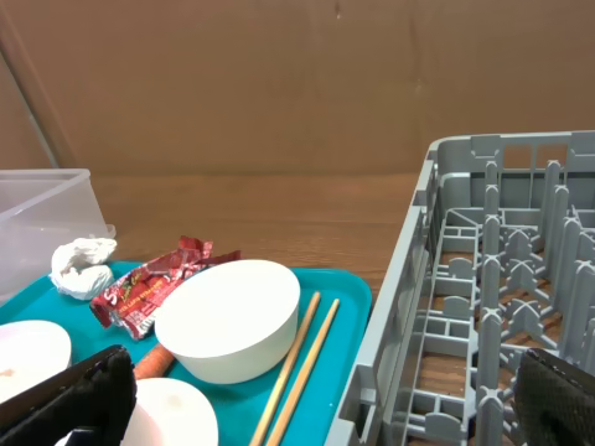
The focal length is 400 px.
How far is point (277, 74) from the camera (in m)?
0.630
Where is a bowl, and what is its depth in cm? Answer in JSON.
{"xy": [226, 317], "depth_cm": 33.1}
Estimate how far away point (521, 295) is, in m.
0.339
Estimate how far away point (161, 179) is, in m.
0.801
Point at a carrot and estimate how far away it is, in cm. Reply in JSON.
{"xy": [155, 363], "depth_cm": 32.3}
